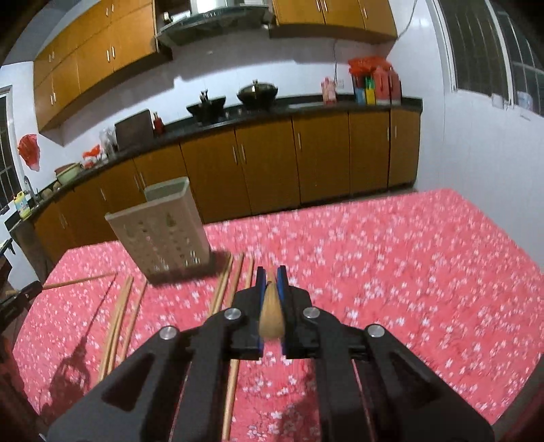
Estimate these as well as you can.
Which would the camera see as farther away: the surface at (176,318) or the surface at (245,152)? surface at (245,152)
In three-dimensional space, how far apart are the surface at (245,152) and the holder located at (163,228)? (Unit: meters) 1.16
The holder located at (163,228) — depth? (Unit: meters) 0.26
what is distance between the surface at (277,121) and the surface at (139,85)
(Unit: meters) 1.41
What is the Euclidean distance between the surface at (434,176) and the surface at (405,224)? (Unit: meters) 1.56
